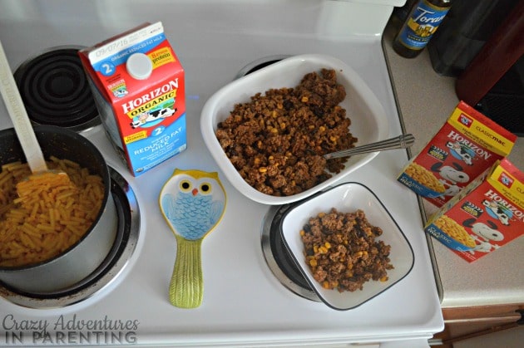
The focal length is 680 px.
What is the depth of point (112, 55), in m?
0.918
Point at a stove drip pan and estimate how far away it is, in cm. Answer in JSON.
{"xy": [283, 255], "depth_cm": 106.0}
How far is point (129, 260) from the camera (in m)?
1.021
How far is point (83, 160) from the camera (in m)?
1.021
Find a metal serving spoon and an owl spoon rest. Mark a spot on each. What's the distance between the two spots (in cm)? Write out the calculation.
Metal serving spoon: at (375, 146), depth ≈ 106.8 cm
Owl spoon rest: at (190, 228), depth ≈ 105.7 cm
Difference across the image ≈ 31.8 cm
Depth difference = 106.8 − 105.7 = 1.1 cm
Total distance = √(difference across the image² + depth difference²) = √(31.8² + 1.1²) = 31.8 cm
